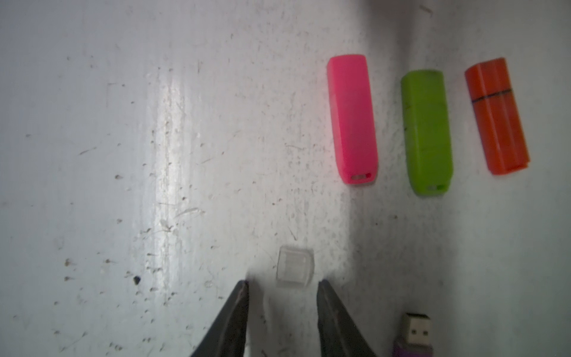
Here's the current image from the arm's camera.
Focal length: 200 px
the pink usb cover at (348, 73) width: 2.0 cm
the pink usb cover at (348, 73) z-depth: 9.6 cm
